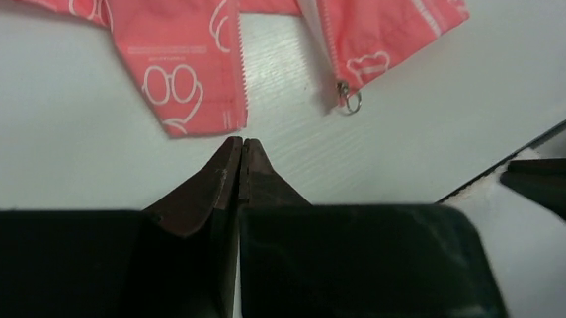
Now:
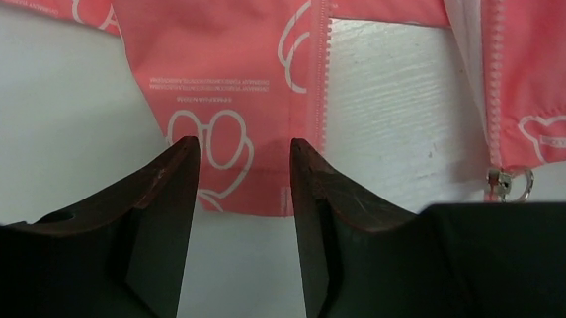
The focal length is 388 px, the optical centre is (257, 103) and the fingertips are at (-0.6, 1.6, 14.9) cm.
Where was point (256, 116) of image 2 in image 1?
[201, 68]
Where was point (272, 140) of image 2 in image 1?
[213, 82]
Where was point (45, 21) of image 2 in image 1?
[40, 17]
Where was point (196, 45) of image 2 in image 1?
[158, 25]
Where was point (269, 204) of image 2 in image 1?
[216, 123]
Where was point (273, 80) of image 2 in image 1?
[208, 46]
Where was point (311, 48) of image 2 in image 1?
[230, 25]
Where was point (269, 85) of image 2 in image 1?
[206, 49]
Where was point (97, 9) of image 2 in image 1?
[85, 6]
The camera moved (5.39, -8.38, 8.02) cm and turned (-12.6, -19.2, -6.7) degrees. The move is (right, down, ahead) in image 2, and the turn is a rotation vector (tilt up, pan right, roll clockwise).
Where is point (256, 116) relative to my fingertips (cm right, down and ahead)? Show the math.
Same point in image 1: (201, 68)
Lens distortion: small
Without the rotation = (201, 68) rotated by (12.6, 19.2, 6.7) degrees = (343, -22)
Shift in y = -22 - 116 = -138 px
Pixels from centre = -22 - 103 = -125 px
Depth = (focal length * move down - pixels from centre * move ahead) / shift = (388 * (-8.38) - (-125) * 8.02) / (-138) = (-3251.44 - (-1002.5)) / (-138) = -2248.94 / (-138) = 16.3 cm
Right of the camera = (x - centre x) * depth / focal length = (256 - 257) * 16.3 / 388 = 0.0 cm
Down from the camera = (y - centre y) * depth / focal length = (116 - 103) * 16.3 / 388 = 0.5 cm
From the fingertips = (right, down, depth) - fingertips = (0.0, 0.5, 16.3) - (-0.6, 1.6, 14.9) = (0.6, -1.1, 1.4) cm
Between the fingers? no
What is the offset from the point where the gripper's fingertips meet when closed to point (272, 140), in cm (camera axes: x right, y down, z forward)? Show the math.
Same point in image 1: (213, 82)
Lens distortion: small
Without the rotation = (213, 82) rotated by (12.6, 19.2, 6.7) degrees = (354, -5)
Shift in y = -5 - 140 = -145 px
Pixels from centre = -5 - 103 = -108 px
Depth = (focal length * move down - pixels from centre * move ahead) / shift = (388 * (-8.38) - (-108) * 8.02) / (-145) = (-3251.44 - (-866.16)) / (-145) = -2385.28 / (-145) = 16.5 cm
Right of the camera = (x - centre x) * depth / focal length = (272 - 257) * 16.5 / 388 = 0.6 cm
Down from the camera = (y - centre y) * depth / focal length = (140 - 103) * 16.5 / 388 = 1.6 cm
From the fingertips = (right, down, depth) - fingertips = (0.6, 1.6, 16.5) - (-0.6, 1.6, 14.9) = (1.2, 0.0, 1.6) cm
Between the fingers? maybe
